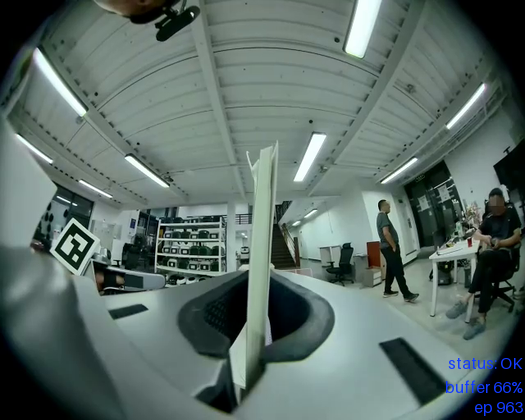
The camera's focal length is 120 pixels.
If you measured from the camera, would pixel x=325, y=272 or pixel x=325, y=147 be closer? pixel x=325, y=147
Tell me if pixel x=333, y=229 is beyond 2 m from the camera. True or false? True
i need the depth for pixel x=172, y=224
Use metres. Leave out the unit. 3.12
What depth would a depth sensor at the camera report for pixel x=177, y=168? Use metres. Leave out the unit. 2.44
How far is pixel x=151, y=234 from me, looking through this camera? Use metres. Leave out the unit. 5.66
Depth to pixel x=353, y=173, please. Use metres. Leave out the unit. 2.89
